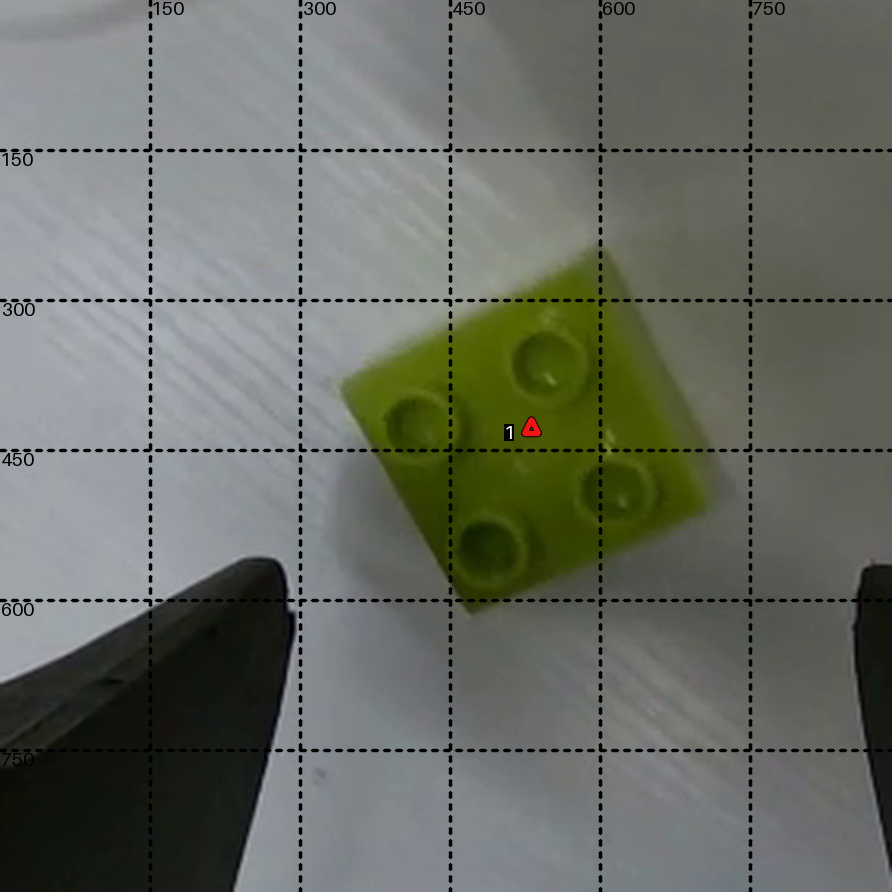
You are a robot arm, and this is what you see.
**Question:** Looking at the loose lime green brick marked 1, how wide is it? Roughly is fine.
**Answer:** Around 4 centimeters

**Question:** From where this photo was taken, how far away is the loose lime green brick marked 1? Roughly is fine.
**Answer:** Around 14 centimeters

